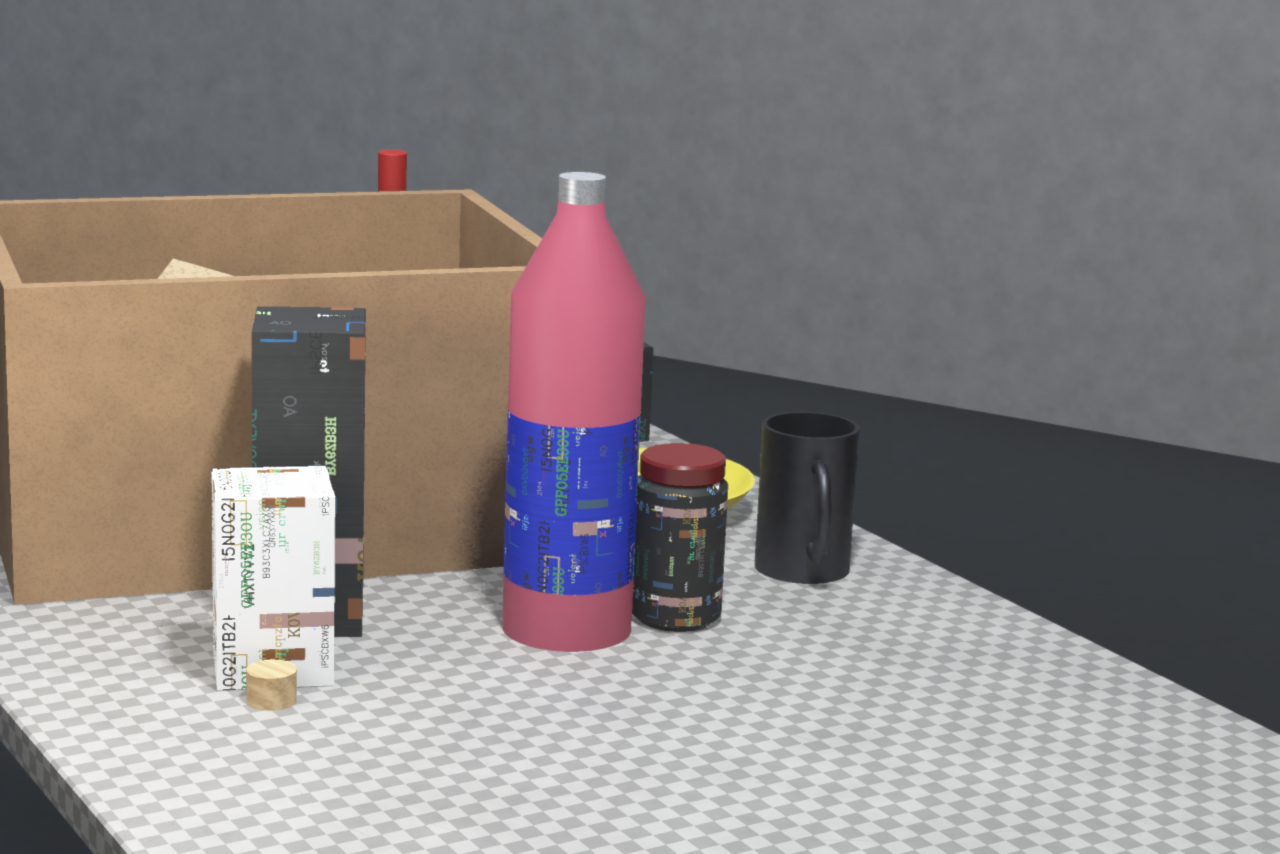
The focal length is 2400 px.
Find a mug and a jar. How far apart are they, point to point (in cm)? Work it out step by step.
Mug: pixel (806, 497), depth ≈ 172.0 cm
Jar: pixel (680, 537), depth ≈ 161.0 cm
Difference across the image ≈ 9.5 cm
Depth difference = 172.0 - 161.0 = 11.0 cm
Distance = √(difference across the image² + depth difference²) = √(9.5² + 11.0²) = 14.5 cm
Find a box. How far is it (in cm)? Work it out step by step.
Pixel: (273, 572)
Edge pixels: (273, 468), (273, 659)
Apparent size = 659 - 468 = 191 px
True size ≈ 12.0 cm
Depth = focal length × true size / apparent size = 2400 × 12.0 / 191 = 150.8 cm
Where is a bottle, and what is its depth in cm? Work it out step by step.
Pixel: (573, 432)
Edge pixels: (568, 651), (581, 172)
Apparent size = √((581 - 568)² + (651 - 172)²) = 479 px
True size ≈ 31.7 cm
Depth = focal length × true size / apparent size = 2400 × 31.7 / 479 = 158.8 cm
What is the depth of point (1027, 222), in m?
4.710
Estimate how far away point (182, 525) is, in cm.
165.5
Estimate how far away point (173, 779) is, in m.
1.376
